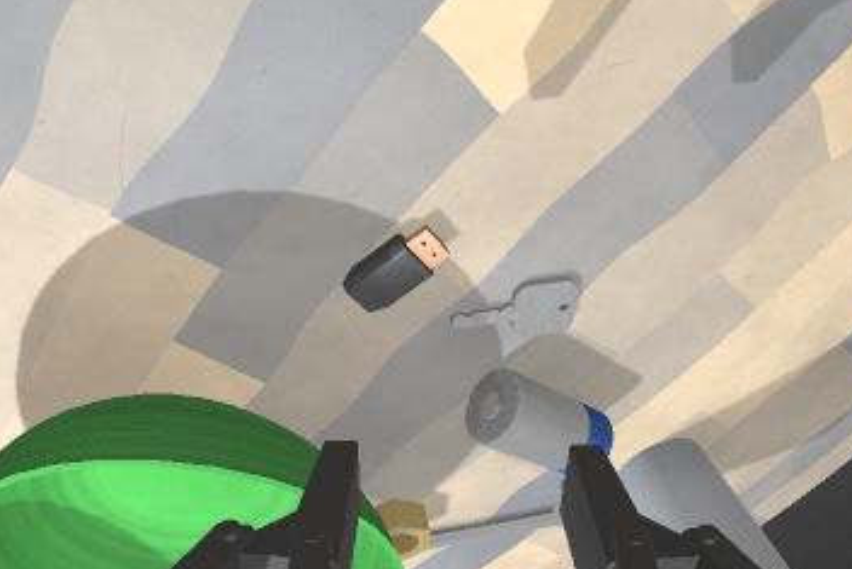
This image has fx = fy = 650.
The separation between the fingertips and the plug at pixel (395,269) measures 90 mm.
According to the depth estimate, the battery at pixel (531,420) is 254 mm from the camera.
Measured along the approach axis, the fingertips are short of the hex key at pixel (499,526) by 157 mm.
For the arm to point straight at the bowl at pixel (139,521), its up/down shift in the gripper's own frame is 107 mm down.
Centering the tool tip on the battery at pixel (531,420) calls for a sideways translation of 32 mm right.
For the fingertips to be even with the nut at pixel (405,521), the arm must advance 129 mm.
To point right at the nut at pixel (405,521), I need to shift 19 mm left and 116 mm down.
